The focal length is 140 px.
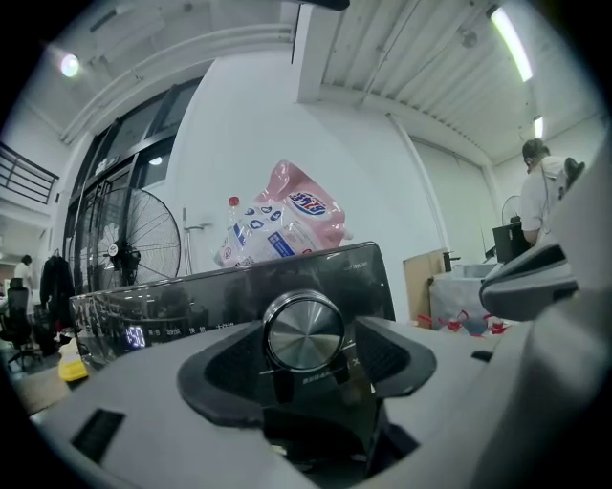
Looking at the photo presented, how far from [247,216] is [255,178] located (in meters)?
0.815

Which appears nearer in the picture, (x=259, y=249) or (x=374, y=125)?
(x=259, y=249)

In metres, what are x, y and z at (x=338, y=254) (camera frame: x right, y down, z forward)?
(0.029, 0.007, 0.132)

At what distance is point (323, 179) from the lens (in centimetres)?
96.0

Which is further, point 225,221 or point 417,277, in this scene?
point 417,277

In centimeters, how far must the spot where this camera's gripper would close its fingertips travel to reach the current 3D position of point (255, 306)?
5.0

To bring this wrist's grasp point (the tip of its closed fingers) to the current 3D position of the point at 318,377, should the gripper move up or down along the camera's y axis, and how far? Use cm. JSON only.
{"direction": "down", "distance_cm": 6.8}

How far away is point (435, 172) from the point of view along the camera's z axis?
1.475m

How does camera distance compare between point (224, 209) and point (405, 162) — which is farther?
point (405, 162)

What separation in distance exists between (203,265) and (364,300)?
36.69 inches

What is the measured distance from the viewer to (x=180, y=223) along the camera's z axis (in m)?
0.753

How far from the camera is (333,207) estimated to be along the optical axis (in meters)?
0.252

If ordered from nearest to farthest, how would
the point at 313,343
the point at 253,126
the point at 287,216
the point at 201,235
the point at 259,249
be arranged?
the point at 313,343
the point at 259,249
the point at 287,216
the point at 201,235
the point at 253,126

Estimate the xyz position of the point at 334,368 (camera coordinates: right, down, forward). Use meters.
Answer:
(0.025, 0.117, 0.114)

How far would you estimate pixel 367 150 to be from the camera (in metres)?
1.090

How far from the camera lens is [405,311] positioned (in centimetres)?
95.8

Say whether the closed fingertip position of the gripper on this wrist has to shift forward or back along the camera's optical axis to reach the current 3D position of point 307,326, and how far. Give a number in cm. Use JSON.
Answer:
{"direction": "back", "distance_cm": 1.9}

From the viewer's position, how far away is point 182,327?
8.9 cm

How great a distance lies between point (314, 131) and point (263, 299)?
135.9 cm

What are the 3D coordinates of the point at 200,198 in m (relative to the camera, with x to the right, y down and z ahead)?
(-0.712, -0.326, 0.802)

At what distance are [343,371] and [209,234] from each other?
951 millimetres

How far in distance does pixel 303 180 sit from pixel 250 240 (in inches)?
5.87

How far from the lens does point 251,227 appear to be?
212 millimetres

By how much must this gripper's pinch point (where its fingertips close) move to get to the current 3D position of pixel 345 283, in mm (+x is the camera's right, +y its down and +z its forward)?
(26, -20, 18)

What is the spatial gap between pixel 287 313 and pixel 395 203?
4.195 feet

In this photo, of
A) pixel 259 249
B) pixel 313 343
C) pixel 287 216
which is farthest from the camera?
pixel 287 216

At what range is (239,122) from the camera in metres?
0.917
